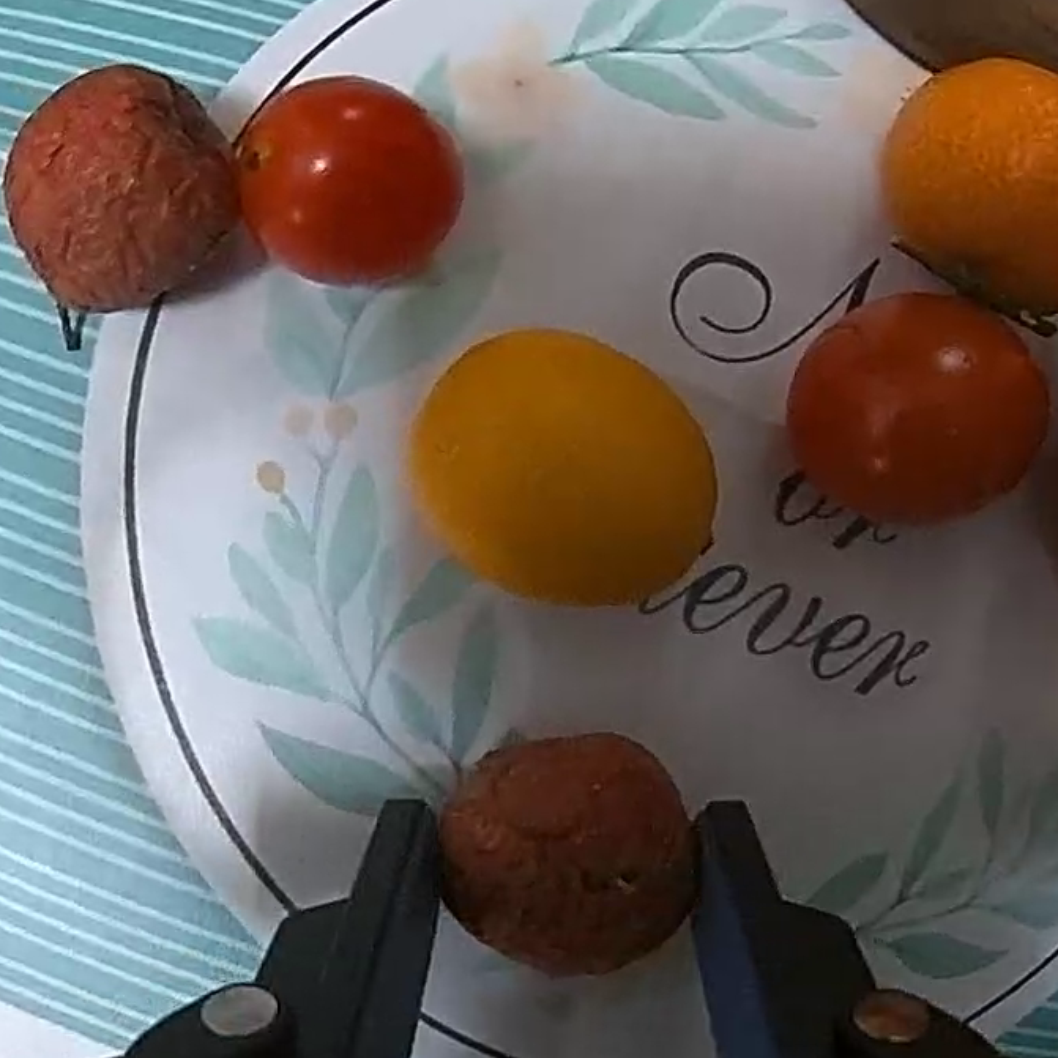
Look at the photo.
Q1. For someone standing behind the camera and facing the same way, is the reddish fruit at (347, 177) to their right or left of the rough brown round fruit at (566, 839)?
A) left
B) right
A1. A

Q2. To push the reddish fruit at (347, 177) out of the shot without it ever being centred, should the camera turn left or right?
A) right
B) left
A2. A

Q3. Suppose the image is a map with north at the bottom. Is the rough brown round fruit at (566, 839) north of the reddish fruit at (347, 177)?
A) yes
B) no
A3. A

